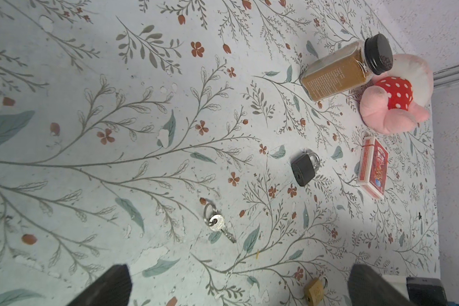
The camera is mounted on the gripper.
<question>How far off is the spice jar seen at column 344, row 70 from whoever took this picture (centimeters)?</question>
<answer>29.2 cm</answer>
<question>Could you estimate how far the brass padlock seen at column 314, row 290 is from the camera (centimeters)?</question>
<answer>29.1 cm</answer>
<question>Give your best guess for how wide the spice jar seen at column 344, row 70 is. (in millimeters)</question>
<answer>51 mm</answer>
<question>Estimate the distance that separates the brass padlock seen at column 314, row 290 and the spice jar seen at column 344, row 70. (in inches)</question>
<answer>10.2 in</answer>
